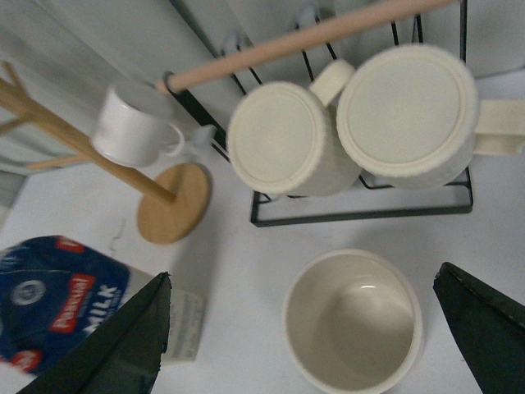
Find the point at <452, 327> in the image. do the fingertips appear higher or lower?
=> higher
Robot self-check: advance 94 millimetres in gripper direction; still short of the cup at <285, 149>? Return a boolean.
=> true
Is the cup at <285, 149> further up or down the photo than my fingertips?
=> up
